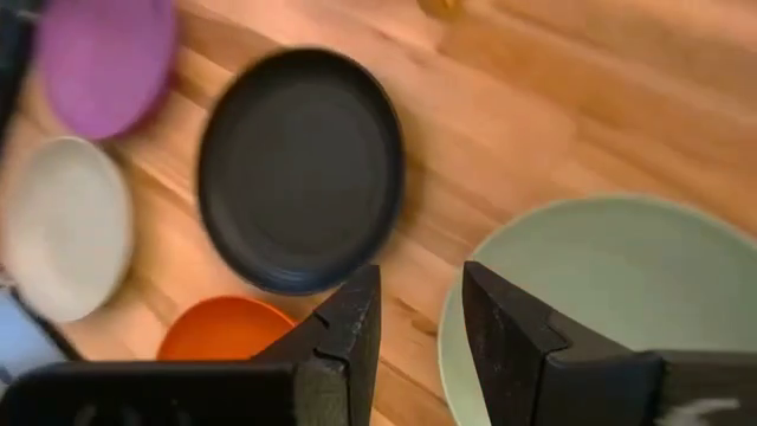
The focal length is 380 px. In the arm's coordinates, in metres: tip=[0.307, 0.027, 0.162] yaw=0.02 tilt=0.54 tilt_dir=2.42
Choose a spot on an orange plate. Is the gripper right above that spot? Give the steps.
Orange plate: pixel (230, 326)
Going straight down, the gripper lands at: (499, 241)
Gap right in the picture: about -0.231 m
Gap up in the picture: about -0.084 m
Picture right, in the arm's axes = (cos(yaw), sin(yaw)) = (cos(0.02), sin(0.02)) = (1.000, 0.020)
Picture up, in the arm's axes = (-sin(yaw), cos(yaw)) = (-0.020, 1.000)
Move = gap right * picture right + gap up * picture up = -0.231 * (1.000, 0.020) + (-0.084) * (-0.020, 1.000) = (-0.229, -0.089) m
Target = tip + move = (0.307, 0.027) + (-0.229, -0.089) = (0.078, -0.062) m
Length of the move = sqrt((-0.229)^2 + (-0.089)^2) = 0.246 m
Lined up (within 0.02 m)? 0.246 >= 0.02, so no
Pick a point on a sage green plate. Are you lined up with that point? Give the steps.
Sage green plate: pixel (634, 262)
Going straight down, the gripper lands at: (499, 241)
Gap right in the picture: about 0.082 m
Gap up in the picture: about -0.012 m
Picture right, in the arm's axes = (cos(yaw), sin(yaw)) = (cos(0.02), sin(0.02)) = (1.000, 0.020)
Picture up, in the arm's axes = (-sin(yaw), cos(yaw)) = (-0.020, 1.000)
Move = gap right * picture right + gap up * picture up = 0.082 * (1.000, 0.020) + (-0.012) * (-0.020, 1.000) = (0.082, -0.010) m
Target = tip + move = (0.307, 0.027) + (0.082, -0.010) = (0.389, 0.017) m
Length of the move = sqrt(0.082^2 + (-0.010)^2) = 0.083 m
Lined up (within 0.02 m)? 0.083 >= 0.02, so no
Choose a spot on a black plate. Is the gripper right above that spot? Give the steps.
Black plate: pixel (301, 184)
Going straight down, the gripper lands at: (499, 241)
Gap right in the picture: about -0.162 m
Gap up in the picture: about 0.042 m
Picture right, in the arm's axes = (cos(yaw), sin(yaw)) = (cos(0.02), sin(0.02)) = (1.000, 0.020)
Picture up, in the arm's axes = (-sin(yaw), cos(yaw)) = (-0.020, 1.000)
Move = gap right * picture right + gap up * picture up = -0.162 * (1.000, 0.020) + 0.042 * (-0.020, 1.000) = (-0.163, 0.039) m
Target = tip + move = (0.307, 0.027) + (-0.163, 0.039) = (0.144, 0.066) m
Length of the move = sqrt((-0.163)^2 + 0.039^2) = 0.168 m
Lined up (within 0.02 m)? 0.168 >= 0.02, so no
